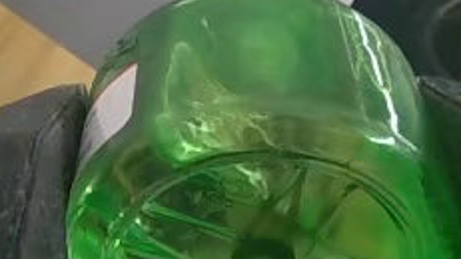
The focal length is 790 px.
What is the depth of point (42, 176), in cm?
7.9
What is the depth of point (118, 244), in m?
0.086
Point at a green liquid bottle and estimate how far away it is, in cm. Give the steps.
Position in the image: (264, 232)
Opposite edges: (69, 242), (423, 127)
Size in pixels = √((423 − 69)² + (242 − 127)²) = 372 px
True size ≈ 4.0 cm
Distance = focal length × true size ÷ size in pixels = 790 × 4.0 ÷ 372 = 8.5 cm
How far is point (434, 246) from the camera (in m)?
0.082
